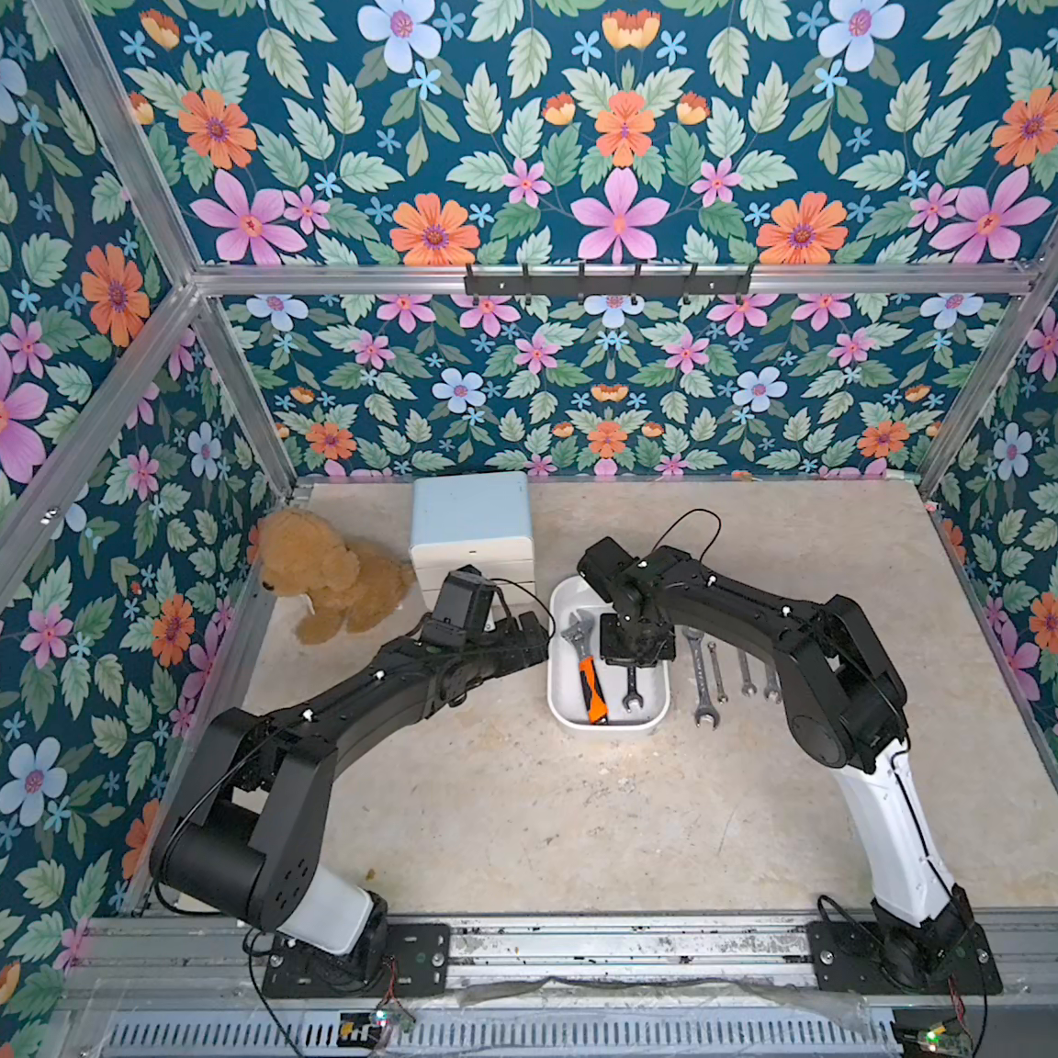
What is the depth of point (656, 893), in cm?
79.9
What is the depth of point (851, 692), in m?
0.58
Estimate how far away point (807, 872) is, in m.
0.82
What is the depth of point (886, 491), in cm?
121.9
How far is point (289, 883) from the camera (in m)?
0.46
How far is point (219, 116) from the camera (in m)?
0.80
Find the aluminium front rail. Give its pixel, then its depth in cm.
(113, 985), 74.0 cm
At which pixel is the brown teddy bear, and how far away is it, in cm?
(343, 582), 92.1 cm
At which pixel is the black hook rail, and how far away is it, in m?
(528, 286), 0.937 m
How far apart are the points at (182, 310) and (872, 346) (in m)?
1.03
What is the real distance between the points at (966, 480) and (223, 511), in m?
1.25
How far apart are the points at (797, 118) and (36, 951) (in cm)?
126.2
